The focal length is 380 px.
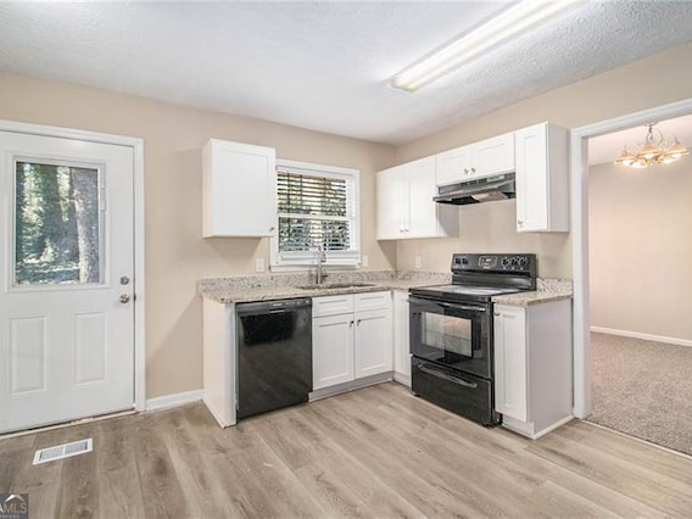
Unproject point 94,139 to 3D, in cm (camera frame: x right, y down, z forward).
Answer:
(-192, -92, 285)

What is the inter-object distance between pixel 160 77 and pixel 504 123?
2.85 metres

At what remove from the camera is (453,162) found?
3.39 meters

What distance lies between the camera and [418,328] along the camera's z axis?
327cm

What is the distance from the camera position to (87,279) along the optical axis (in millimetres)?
2848

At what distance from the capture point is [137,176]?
3.00 metres

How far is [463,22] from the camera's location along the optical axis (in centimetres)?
212

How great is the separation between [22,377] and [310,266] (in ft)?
7.90

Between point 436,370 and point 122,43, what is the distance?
125 inches

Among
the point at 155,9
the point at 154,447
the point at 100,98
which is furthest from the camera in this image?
the point at 100,98

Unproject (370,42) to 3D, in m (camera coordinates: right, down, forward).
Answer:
(0.15, -1.33, 2.29)

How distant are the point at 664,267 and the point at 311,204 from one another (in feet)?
15.9

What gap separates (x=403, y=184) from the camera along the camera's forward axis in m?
3.97

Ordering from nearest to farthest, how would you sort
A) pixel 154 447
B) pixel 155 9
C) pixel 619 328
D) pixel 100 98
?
1. pixel 155 9
2. pixel 154 447
3. pixel 100 98
4. pixel 619 328

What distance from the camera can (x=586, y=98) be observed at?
2.84 metres

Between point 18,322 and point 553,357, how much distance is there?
3825 mm

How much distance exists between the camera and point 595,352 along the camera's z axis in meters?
4.67

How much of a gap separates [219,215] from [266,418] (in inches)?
65.1

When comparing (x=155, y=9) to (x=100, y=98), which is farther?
(x=100, y=98)

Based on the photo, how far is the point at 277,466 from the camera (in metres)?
2.25

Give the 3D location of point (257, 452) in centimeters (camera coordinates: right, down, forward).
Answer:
(-57, 123, 239)

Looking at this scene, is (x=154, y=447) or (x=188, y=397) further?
(x=188, y=397)

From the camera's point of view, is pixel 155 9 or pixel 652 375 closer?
pixel 155 9
